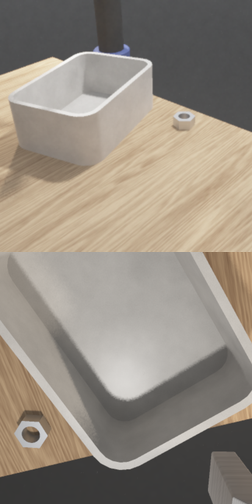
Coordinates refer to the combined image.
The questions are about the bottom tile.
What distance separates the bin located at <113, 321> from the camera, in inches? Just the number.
12.9
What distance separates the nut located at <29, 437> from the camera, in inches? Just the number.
14.4
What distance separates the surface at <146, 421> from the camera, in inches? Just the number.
13.3
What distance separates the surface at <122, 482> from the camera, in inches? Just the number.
48.4
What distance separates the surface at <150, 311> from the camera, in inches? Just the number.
12.7
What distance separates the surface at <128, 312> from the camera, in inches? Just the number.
12.8
